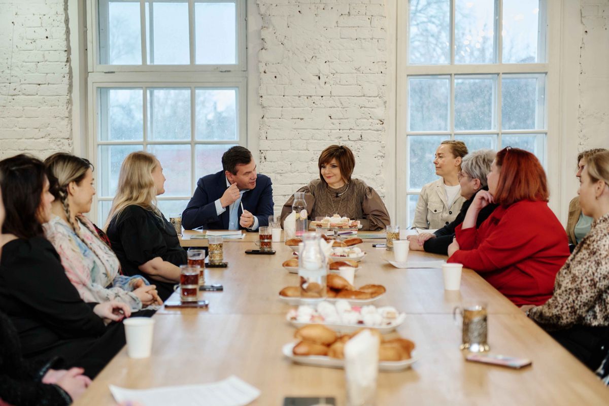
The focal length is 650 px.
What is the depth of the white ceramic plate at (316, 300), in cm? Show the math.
Edge pixels: (280, 300), (380, 298)
Physical size parallel to the image plane ≈ 31.0 cm
Size in pixels = √((380 − 280)² + (300 − 298)²) = 100 px
Depth = focal length × physical size ÷ size in pixels = 650 × 31.0 ÷ 100 = 201.5 cm
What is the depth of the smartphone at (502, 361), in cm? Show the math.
Edge pixels: (466, 355), (530, 365)
Physical size parallel to the image plane ≈ 14.9 cm
Size in pixels = √((530 − 466)² + (365 − 355)²) = 65 px
Depth = focal length × physical size ÷ size in pixels = 650 × 14.9 ÷ 65 = 149.0 cm
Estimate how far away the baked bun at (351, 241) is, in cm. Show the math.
Edge pixels: (343, 243), (362, 239)
Physical size parallel to the image plane ≈ 10.1 cm
Size in pixels = √((362 − 343)² + (243 − 239)²) = 19 px
Depth = focal length × physical size ÷ size in pixels = 650 × 10.1 ÷ 19 = 345.5 cm
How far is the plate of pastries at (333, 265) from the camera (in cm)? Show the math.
Edge pixels: (282, 265), (358, 265)
Physical size parallel to the image plane ≈ 31.6 cm
Size in pixels = 358 − 282 = 76 px
Depth = focal length × physical size ÷ size in pixels = 650 × 31.6 ÷ 76 = 270.3 cm
